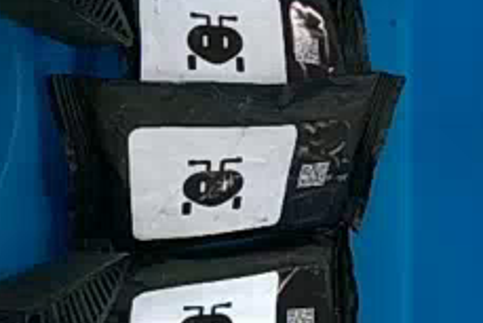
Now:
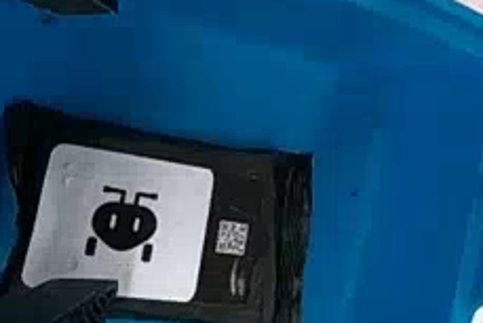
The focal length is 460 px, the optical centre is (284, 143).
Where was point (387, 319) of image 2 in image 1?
[450, 111]
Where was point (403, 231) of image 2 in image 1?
[446, 34]
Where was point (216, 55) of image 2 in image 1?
out of view
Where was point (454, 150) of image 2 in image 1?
out of view
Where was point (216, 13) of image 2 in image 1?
out of view
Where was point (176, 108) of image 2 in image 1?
out of view
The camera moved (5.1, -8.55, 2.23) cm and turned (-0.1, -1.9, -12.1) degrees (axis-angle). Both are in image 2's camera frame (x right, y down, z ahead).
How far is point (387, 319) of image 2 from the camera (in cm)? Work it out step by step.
Same point in image 1: (450, 111)
Lens distortion: small
Without the rotation = (450, 111) rotated by (0.1, 1.9, 12.1) degrees = (471, 147)
Parallax in y = 147 - 319 = -172 px
Pixels from centre = 147 - 143 = 4 px
Depth = (focal length * move down - pixels from centre * move ahead) / parallax = (460 * (-8.55) - 4 * 2.23) / (-172) = (-3933 - 8.92) / (-172) = -3941.92 / (-172) = 22.9 cm
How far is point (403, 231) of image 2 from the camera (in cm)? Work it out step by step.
Same point in image 1: (446, 34)
Lens distortion: small
Without the rotation = (446, 34) rotated by (0.1, 1.9, 12.1) degrees = (483, 70)
Parallax in y = 70 - 231 = -161 px
Pixels from centre = 70 - 143 = -73 px
Depth = (focal length * move down - pixels from centre * move ahead) / parallax = (460 * (-8.55) - (-73) * 2.23) / (-161) = (-3933 - (-162.79)) / (-161) = -3770.21 / (-161) = 23.4 cm
